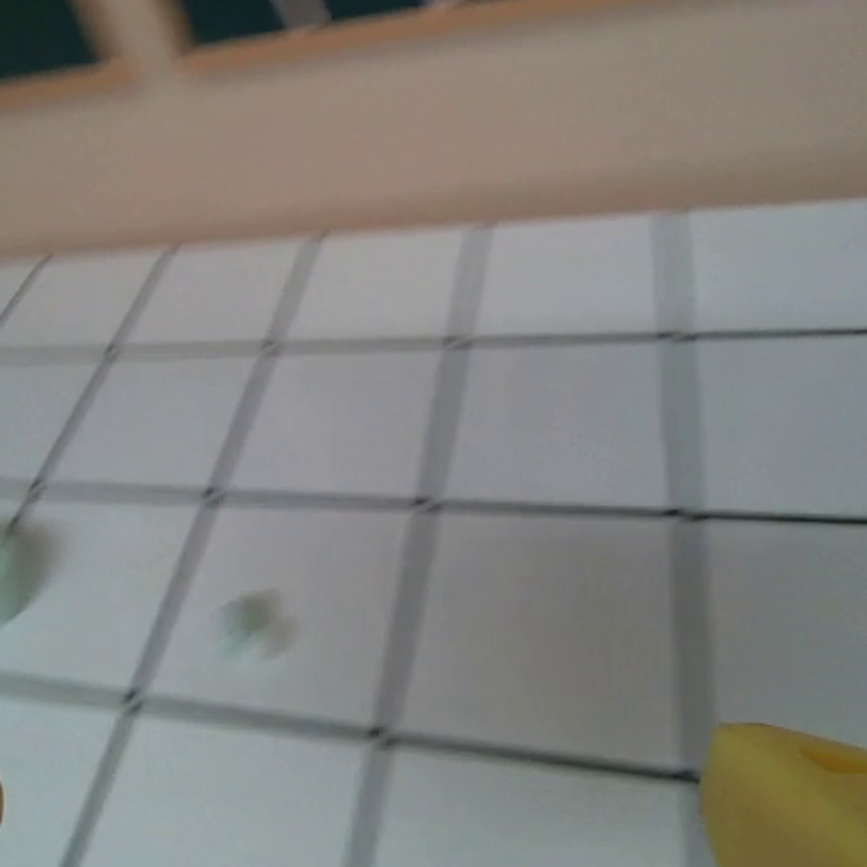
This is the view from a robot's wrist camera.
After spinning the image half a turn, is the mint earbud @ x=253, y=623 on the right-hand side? yes
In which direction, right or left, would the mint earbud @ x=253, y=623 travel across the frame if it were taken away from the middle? left
